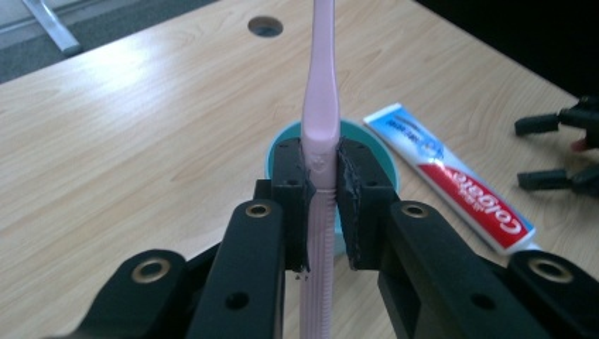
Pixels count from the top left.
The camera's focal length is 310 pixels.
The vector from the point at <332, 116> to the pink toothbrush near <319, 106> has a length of 0.5cm.
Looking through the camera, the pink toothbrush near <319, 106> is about 9.1cm away.
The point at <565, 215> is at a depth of 32.3cm.
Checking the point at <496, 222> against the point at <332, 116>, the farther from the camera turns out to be the point at <496, 222>.
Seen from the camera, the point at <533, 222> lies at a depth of 31.3cm.
